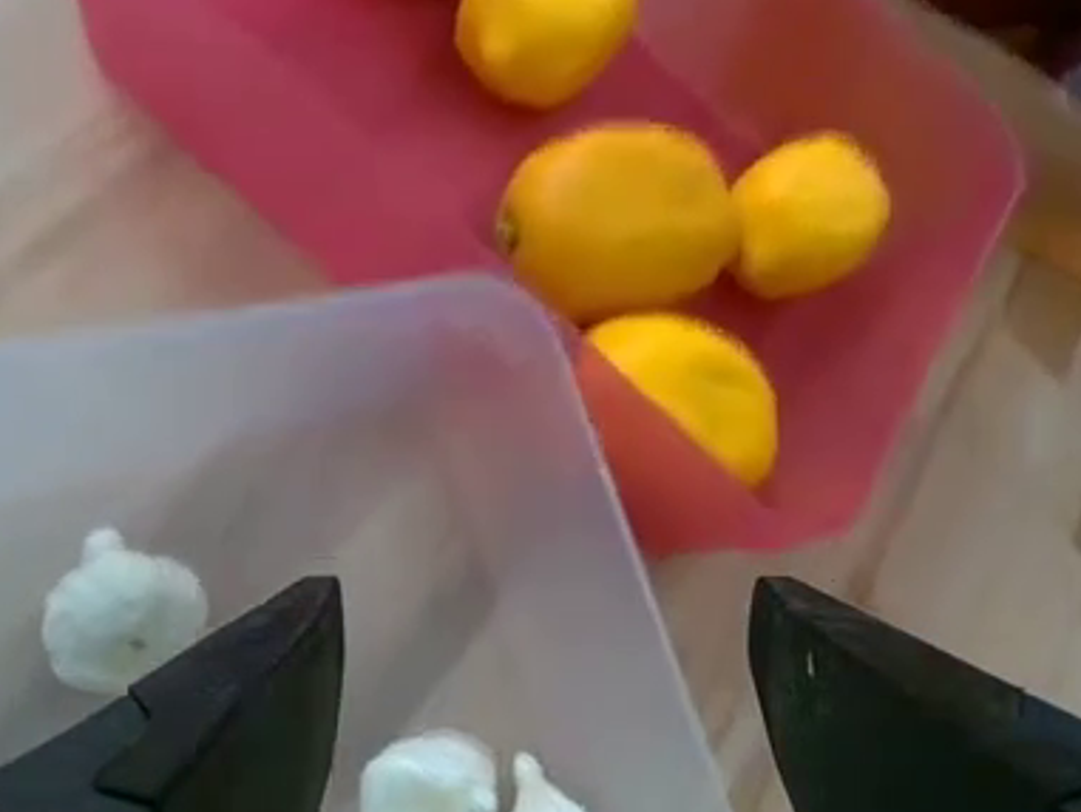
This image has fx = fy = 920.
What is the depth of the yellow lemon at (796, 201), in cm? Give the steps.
True size ~ 4.6 cm
Opposite edges: (772, 152), (836, 279)
Size in pixels = sqrt((836 - 772)**2 + (279 - 152)**2) = 142 px
Depth = focal length * true size / size in pixels = 920 * 4.6 / 142 = 29.8 cm
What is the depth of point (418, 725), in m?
0.241
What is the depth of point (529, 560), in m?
0.262
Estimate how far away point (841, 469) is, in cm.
24.5
